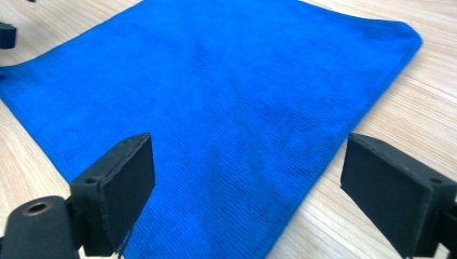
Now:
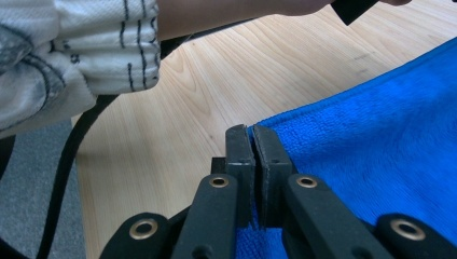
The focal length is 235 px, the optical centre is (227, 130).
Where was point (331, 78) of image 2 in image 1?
out of view
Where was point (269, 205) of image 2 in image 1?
on the gripper
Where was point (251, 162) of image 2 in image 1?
on the gripper
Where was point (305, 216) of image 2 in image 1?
on the gripper
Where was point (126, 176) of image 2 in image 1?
out of view
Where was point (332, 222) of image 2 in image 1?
on the gripper
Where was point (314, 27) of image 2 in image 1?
out of view
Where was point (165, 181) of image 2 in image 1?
out of view
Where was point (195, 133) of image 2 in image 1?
out of view
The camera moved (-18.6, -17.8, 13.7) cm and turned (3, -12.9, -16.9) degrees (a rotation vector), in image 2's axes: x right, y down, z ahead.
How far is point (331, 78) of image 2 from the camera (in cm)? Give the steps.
Same point in image 1: out of view, so can't triangulate
Depth ≈ 25.3 cm
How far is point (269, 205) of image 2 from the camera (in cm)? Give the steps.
Same point in image 1: it moves with the camera, so can't triangulate
Depth ≈ 7.9 cm
